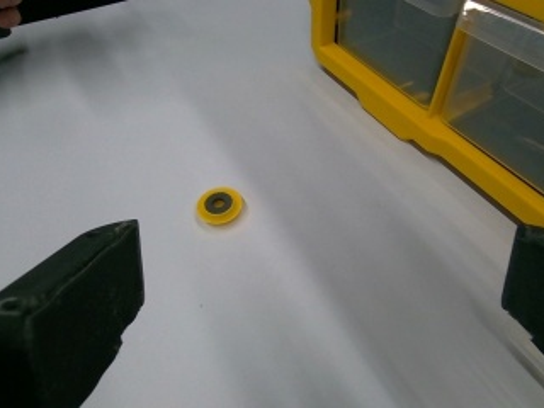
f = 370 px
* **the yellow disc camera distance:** 23.9 cm.
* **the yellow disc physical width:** 2.9 cm.
